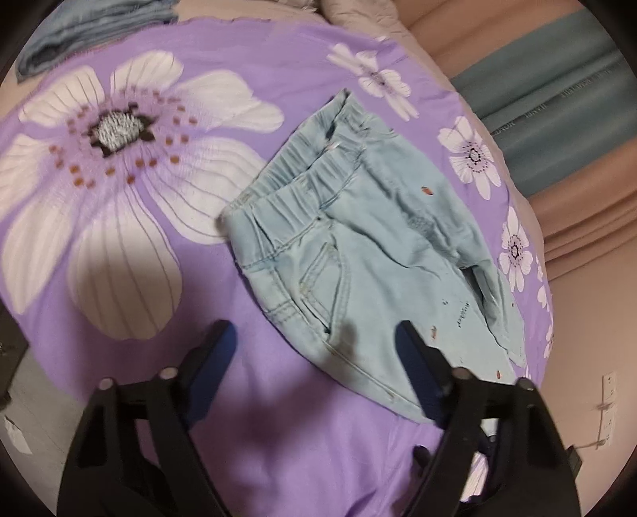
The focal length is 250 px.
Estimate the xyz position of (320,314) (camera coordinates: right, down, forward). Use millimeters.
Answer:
(0, 31, 139)

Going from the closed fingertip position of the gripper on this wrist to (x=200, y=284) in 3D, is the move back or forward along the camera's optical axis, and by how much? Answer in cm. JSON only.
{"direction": "back", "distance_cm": 2.3}

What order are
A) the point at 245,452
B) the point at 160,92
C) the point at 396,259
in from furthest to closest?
the point at 396,259
the point at 160,92
the point at 245,452

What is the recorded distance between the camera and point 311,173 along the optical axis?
168 mm

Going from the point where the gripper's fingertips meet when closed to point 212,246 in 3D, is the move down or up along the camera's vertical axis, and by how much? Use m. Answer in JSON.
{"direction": "up", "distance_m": 0.042}

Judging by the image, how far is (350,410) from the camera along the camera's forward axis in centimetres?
13.0

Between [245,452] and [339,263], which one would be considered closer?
[245,452]

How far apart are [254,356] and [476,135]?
2.358ft

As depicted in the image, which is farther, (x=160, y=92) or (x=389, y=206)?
(x=389, y=206)

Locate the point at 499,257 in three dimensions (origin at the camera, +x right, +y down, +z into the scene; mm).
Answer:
(417, -6, 456)

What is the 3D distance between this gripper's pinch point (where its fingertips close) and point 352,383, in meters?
0.047

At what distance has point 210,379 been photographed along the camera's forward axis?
7.8cm

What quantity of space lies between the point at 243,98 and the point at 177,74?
0.214ft

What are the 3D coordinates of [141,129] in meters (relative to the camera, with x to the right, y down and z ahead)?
(-0.110, -0.081, 0.105)

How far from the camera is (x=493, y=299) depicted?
270 mm

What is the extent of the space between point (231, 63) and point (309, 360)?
0.869ft

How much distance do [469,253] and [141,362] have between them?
31.1cm

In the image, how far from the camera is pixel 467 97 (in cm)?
88.2

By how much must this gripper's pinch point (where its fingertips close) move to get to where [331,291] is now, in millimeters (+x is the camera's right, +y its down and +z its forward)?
(8, -15, 21)

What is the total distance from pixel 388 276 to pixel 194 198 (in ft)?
0.495

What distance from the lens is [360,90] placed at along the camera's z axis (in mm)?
313

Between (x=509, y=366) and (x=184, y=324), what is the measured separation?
1.746 ft

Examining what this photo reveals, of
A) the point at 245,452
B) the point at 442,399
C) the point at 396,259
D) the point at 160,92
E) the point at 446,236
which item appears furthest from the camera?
the point at 446,236

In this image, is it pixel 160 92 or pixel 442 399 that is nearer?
pixel 442 399

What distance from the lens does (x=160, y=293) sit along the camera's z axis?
9.4 centimetres

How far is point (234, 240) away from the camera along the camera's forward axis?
11.8cm

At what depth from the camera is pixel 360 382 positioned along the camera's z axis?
5.48 inches
